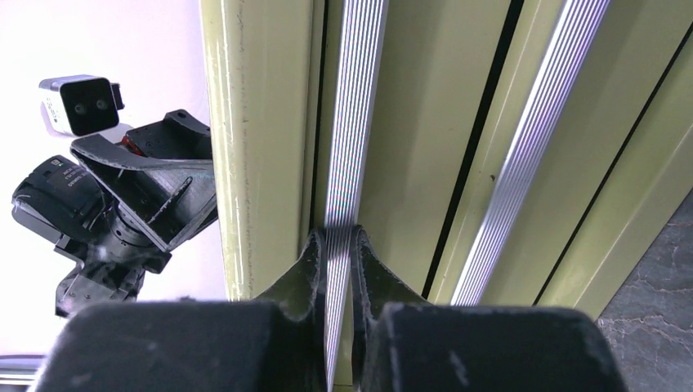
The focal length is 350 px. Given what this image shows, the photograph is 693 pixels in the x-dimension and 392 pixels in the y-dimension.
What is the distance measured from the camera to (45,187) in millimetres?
302

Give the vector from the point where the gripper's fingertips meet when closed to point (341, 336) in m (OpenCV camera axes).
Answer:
(0.000, 0.050, 0.019)

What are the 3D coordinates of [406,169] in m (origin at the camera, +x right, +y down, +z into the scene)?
(0.024, -0.011, 0.138)

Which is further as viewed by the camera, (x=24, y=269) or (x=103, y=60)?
(x=24, y=269)

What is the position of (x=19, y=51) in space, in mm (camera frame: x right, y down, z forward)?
(-550, -246, 594)

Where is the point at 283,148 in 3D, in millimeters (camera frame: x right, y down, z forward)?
(-21, -17, 120)

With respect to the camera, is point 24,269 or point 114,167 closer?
point 114,167

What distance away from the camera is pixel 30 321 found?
776 mm

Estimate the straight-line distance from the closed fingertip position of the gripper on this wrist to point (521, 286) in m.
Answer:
0.10

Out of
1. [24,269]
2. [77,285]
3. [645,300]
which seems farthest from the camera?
[24,269]

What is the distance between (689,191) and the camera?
0.14 metres

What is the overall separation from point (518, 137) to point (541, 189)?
0.121 feet

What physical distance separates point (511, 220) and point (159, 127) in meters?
0.29

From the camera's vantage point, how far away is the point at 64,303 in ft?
1.13

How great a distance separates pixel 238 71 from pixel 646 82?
142mm

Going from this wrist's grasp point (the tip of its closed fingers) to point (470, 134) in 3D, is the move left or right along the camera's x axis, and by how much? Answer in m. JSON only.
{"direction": "right", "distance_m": 0.049}

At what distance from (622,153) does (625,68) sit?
0.119 feet

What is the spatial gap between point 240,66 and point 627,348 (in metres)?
0.20

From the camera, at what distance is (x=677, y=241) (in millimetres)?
137

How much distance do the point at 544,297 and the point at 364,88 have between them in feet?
0.48

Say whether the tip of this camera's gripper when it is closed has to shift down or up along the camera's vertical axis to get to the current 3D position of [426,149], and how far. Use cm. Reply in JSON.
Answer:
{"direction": "up", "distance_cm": 3.5}

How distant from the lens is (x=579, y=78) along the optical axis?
0.406 feet

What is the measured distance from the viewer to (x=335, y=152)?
12.2 centimetres

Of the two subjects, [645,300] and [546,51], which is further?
[645,300]

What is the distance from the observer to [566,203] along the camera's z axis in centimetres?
15.2

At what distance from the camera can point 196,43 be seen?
0.61 meters

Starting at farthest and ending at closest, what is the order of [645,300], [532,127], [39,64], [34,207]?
[39,64]
[34,207]
[645,300]
[532,127]
